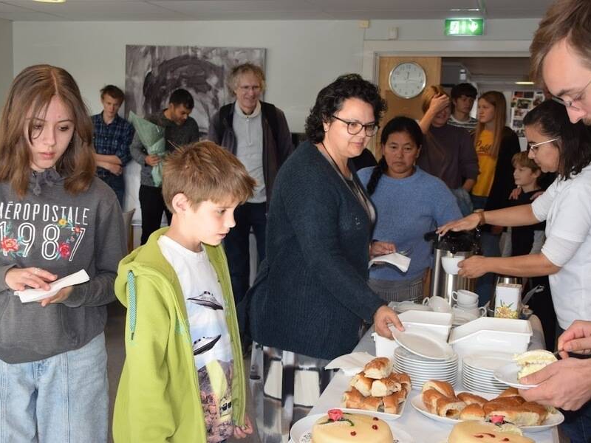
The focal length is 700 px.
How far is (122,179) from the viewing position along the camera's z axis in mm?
6815

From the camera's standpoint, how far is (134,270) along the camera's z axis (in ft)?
5.53

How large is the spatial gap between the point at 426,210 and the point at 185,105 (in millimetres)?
3358

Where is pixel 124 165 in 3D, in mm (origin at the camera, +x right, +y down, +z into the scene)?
(-1617, -534, 6599)

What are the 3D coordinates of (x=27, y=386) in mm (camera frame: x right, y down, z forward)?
(-715, 441, 1866)

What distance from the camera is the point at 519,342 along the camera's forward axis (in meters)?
2.07

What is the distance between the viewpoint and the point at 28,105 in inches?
72.4

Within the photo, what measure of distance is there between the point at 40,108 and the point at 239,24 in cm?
500

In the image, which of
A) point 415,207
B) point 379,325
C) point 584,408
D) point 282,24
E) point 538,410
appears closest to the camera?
point 538,410

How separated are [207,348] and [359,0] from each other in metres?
4.18

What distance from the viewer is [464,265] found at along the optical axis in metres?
2.62

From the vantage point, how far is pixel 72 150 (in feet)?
6.49

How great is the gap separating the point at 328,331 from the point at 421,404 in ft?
1.88

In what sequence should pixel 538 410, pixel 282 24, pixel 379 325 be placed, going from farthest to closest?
1. pixel 282 24
2. pixel 379 325
3. pixel 538 410

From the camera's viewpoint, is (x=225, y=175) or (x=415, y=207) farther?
(x=415, y=207)

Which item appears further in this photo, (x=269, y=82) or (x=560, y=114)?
(x=269, y=82)

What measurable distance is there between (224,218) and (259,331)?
2.01 feet

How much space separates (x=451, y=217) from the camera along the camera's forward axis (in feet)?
9.93

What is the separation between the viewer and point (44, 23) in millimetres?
7141

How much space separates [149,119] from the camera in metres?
6.12

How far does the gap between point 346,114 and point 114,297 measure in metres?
0.92

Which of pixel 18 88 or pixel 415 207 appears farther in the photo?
pixel 415 207

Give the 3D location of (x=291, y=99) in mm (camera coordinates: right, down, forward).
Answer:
(-38, -1156, 6576)
